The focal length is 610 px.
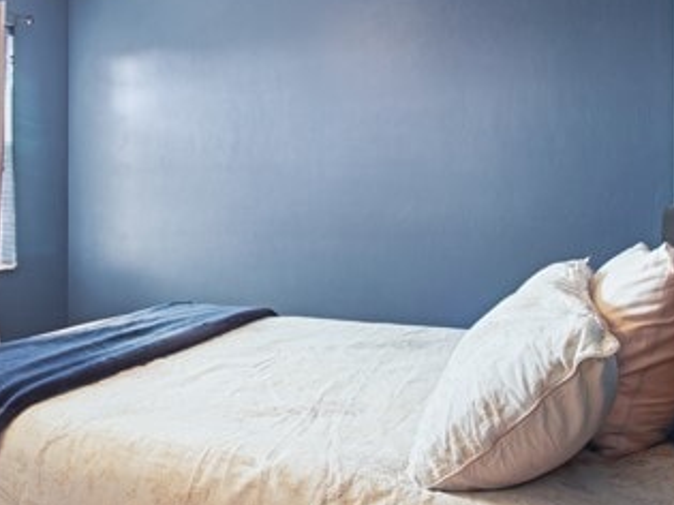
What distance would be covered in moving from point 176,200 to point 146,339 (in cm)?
173

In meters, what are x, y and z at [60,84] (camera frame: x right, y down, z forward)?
(-1.85, -1.13, 3.78)

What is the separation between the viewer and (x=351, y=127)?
127 inches

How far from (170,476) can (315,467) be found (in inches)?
11.4

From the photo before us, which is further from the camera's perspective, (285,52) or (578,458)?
(285,52)

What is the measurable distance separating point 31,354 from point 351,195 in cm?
191

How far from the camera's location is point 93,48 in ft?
12.4

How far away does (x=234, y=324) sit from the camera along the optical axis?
8.12 feet

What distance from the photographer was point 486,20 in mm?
2971

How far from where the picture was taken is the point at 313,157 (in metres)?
3.31

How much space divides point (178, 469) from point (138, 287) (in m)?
2.75

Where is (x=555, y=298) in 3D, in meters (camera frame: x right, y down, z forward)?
(0.45, 0.09, 1.39)

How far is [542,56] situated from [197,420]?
7.64 feet

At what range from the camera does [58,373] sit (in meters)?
1.55

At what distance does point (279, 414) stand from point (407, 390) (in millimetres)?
409

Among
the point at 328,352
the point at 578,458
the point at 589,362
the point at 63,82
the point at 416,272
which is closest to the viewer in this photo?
the point at 589,362

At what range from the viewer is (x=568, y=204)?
9.53 ft

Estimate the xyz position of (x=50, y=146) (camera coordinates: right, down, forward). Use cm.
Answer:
(-190, -70, 373)

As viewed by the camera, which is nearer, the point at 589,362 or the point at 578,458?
the point at 589,362

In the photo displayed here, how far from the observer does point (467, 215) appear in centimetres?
306

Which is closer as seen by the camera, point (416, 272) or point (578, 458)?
point (578, 458)

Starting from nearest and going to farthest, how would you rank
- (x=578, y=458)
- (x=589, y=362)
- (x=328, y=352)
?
1. (x=589, y=362)
2. (x=578, y=458)
3. (x=328, y=352)

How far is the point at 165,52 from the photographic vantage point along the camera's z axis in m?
3.58
